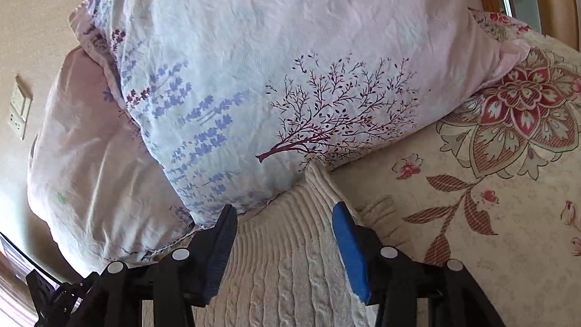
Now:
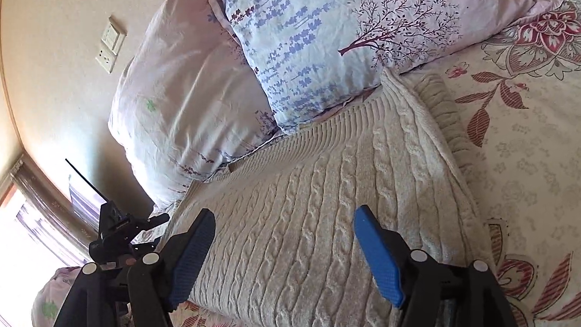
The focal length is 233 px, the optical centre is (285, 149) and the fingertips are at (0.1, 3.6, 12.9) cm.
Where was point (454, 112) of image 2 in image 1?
[407, 240]
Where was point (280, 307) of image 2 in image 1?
out of view
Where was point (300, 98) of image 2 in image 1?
[216, 204]
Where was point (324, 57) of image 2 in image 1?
[239, 164]
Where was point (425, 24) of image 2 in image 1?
[372, 119]
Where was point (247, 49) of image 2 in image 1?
[148, 141]
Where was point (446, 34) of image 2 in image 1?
[398, 126]
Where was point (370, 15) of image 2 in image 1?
[297, 111]
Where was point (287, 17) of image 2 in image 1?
[189, 107]
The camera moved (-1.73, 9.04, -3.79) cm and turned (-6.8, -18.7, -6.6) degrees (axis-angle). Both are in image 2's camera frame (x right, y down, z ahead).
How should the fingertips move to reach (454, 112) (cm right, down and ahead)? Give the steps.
Match in image 1: (407, 240)
Lens distortion: too large to triangulate
Estimated depth ≈ 14.4 cm
Right of the camera ≈ 13.2 cm
Down from the camera ≈ -2.9 cm
From the fingertips = (right, down, depth) - fingertips = (13.2, -2.9, 14.4) - (0.1, 3.6, 12.9) = (13.1, -6.5, 1.5) cm
Between the fingers? no
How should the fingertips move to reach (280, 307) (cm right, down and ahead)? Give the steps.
Match in image 1: out of view, so can't triangulate
Estimated depth ≈ 11.4 cm
Right of the camera ≈ -0.3 cm
Down from the camera ≈ 9.3 cm
From the fingertips = (right, down, depth) - fingertips = (-0.3, 9.3, 11.4) - (0.1, 3.6, 12.9) = (-0.4, 5.7, -1.5) cm
Between the fingers? no
